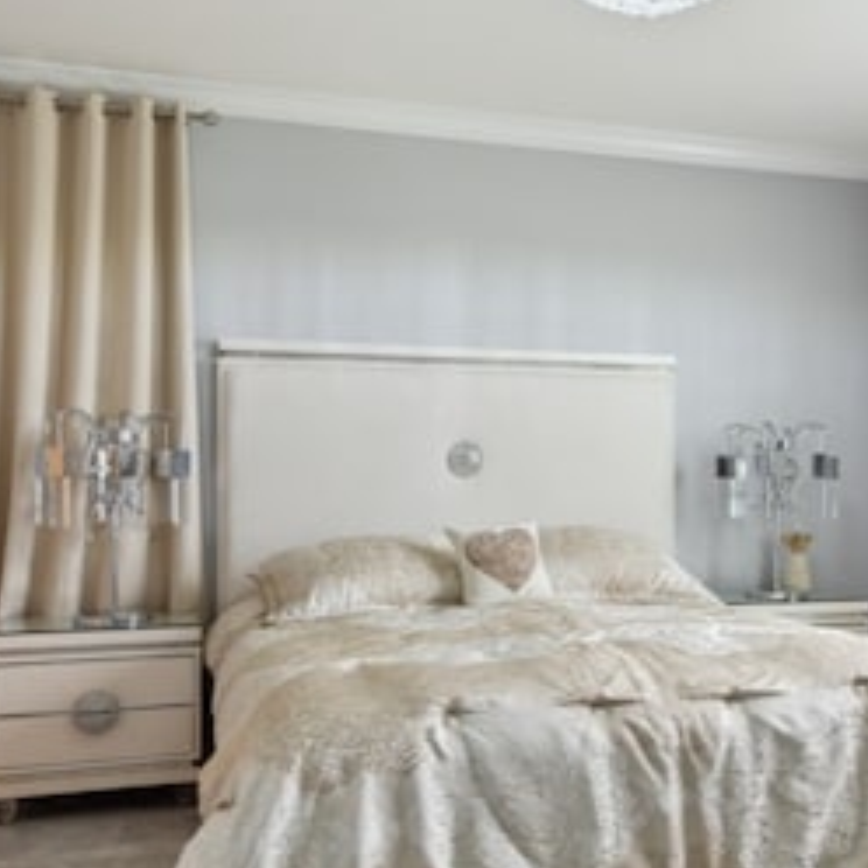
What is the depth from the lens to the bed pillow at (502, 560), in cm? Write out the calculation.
Edge pixels: (459, 571), (544, 558)
Real size across the line of sight ≈ 30.2 cm
Size in pixels = √((544 - 459)² + (571 - 558)²) = 86 px
Focal length ≈ 1060 px
Distance = focal length · real size / size in pixels = 1060 · 30.2 / 86 = 372.2 cm
